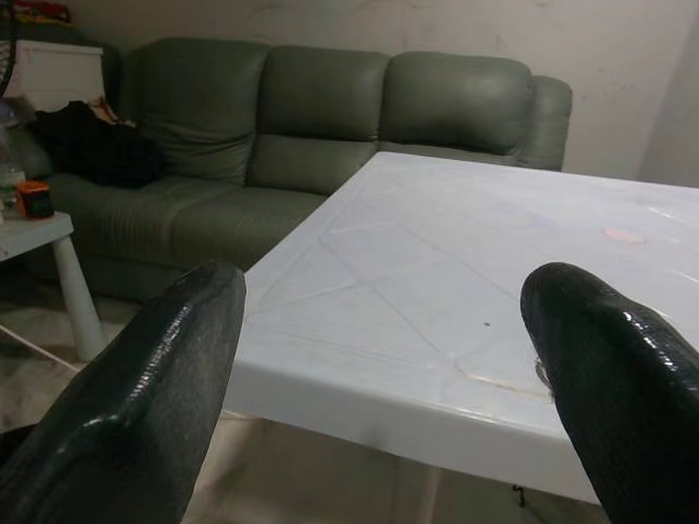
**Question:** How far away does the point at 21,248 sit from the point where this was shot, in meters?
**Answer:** It's about 1.017 m away.

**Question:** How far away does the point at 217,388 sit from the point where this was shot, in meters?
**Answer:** It's about 0.084 m away.

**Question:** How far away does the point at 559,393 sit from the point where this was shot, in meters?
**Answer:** It's about 0.087 m away.

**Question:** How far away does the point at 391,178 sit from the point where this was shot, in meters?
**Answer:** It's about 0.710 m away.

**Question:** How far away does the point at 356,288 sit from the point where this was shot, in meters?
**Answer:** It's about 0.346 m away.

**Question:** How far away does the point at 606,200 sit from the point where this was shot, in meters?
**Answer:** It's about 0.704 m away.

